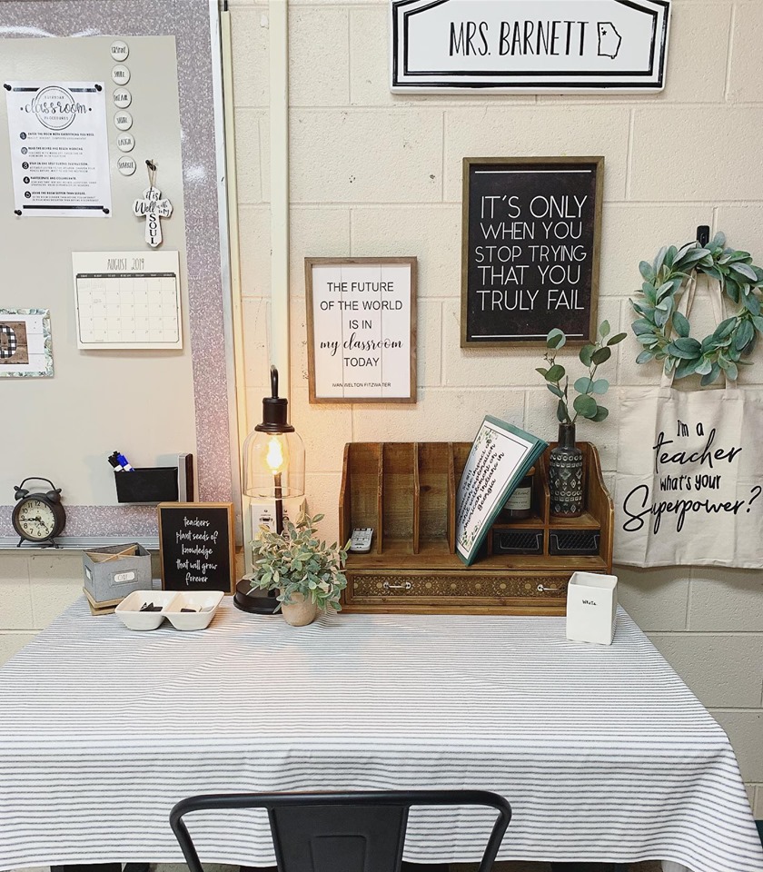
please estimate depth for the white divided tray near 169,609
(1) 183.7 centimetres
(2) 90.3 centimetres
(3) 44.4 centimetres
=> (1) 183.7 centimetres
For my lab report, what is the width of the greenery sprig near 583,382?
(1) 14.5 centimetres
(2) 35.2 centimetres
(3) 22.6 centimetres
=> (1) 14.5 centimetres
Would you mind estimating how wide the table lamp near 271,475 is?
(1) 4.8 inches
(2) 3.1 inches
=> (1) 4.8 inches
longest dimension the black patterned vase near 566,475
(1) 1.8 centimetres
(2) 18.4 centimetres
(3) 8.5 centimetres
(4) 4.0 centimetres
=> (2) 18.4 centimetres
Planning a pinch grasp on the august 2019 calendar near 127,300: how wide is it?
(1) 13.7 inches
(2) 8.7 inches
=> (2) 8.7 inches
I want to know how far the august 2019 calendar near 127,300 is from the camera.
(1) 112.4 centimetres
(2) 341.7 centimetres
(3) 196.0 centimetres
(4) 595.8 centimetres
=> (3) 196.0 centimetres
